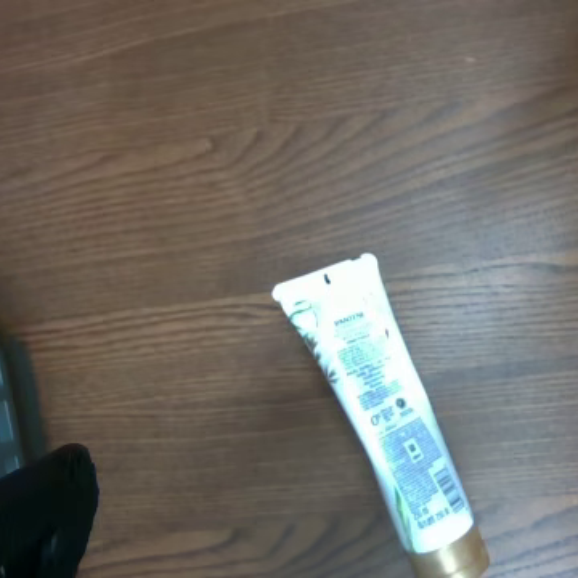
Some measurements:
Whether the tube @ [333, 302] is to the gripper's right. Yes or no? no
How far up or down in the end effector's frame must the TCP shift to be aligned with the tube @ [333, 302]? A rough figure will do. Go 9 centimeters down.
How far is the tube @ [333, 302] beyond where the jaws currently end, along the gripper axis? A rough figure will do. 24 centimeters ahead.
